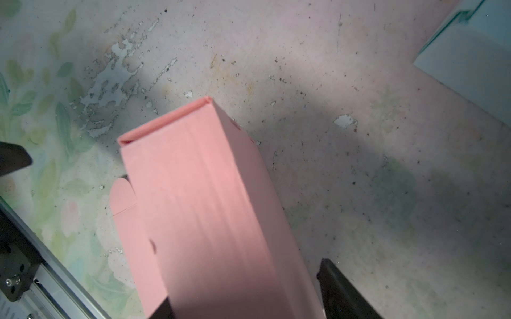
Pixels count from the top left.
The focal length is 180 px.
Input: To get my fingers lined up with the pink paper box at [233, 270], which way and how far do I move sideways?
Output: Left 8 mm
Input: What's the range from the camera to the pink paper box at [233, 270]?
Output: 61 mm
